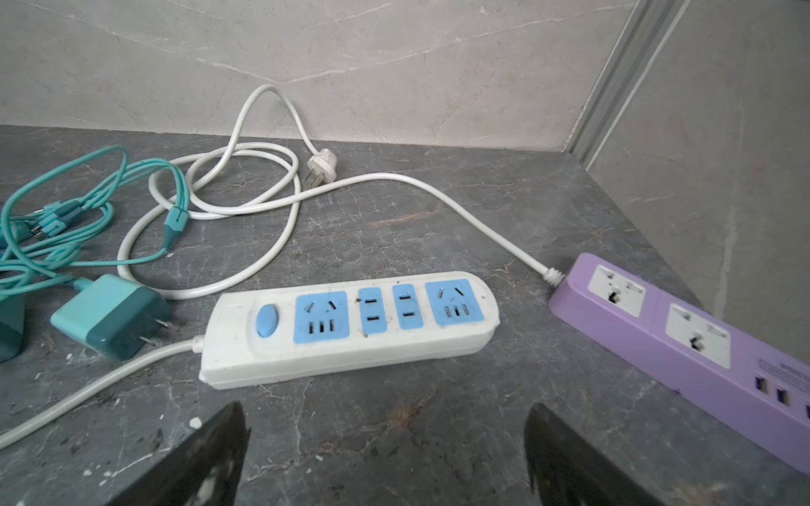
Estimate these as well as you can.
Horizontally in the camera view, the space between the power strip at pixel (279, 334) and the teal charger plug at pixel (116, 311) lies on which side of the power strip, right or left? left
With x increasing toward the image's left edge, which of the teal charger plug or the power strip has the smaller x? the power strip
